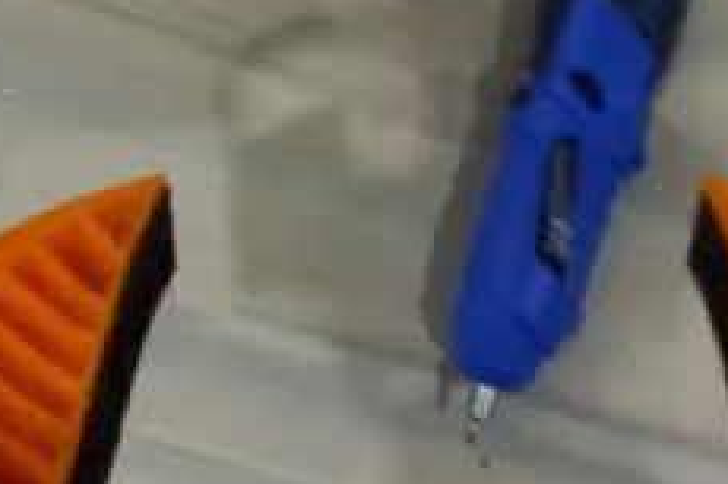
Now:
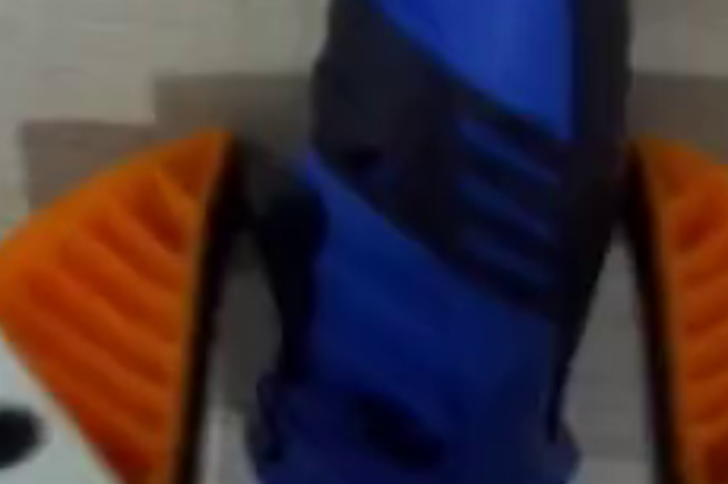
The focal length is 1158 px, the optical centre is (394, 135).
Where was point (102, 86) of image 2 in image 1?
out of view
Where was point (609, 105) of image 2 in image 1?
out of view
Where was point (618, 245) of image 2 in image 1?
[667, 80]
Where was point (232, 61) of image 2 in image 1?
out of view
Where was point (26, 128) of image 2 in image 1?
out of view
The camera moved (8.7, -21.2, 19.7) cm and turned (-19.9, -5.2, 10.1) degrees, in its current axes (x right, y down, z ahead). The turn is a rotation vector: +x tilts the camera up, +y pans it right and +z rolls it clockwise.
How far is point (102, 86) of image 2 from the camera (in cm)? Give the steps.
In image 1: out of view, so can't triangulate
Estimated depth ~ 19.0 cm
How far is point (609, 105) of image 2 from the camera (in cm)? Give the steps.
In image 1: out of view, so can't triangulate
Estimated depth ~ 17.5 cm
